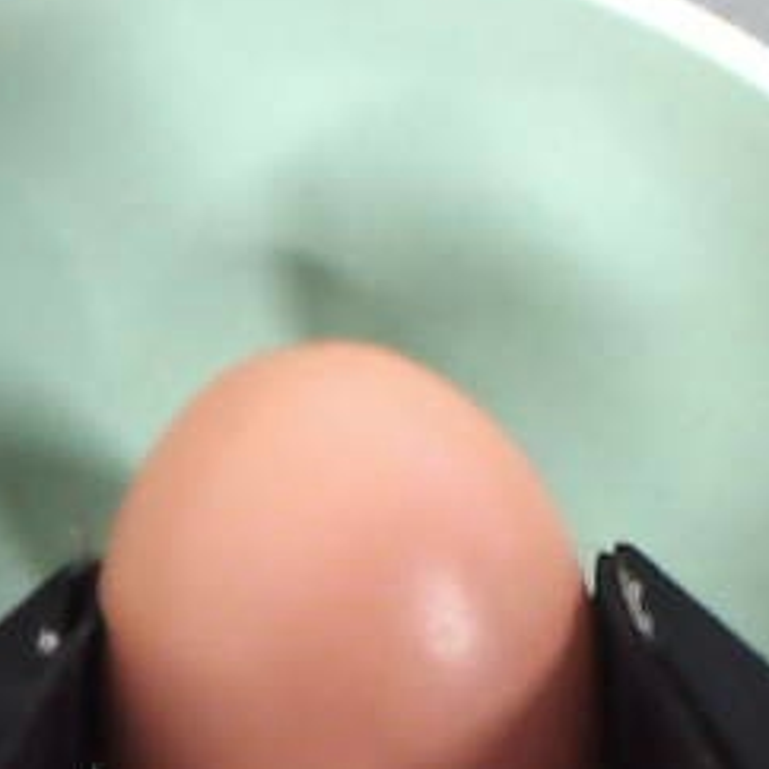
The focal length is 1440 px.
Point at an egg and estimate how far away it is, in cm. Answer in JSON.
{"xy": [347, 761], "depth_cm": 9.8}
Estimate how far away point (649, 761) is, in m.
0.10
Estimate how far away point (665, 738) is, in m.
0.10
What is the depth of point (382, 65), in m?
0.13
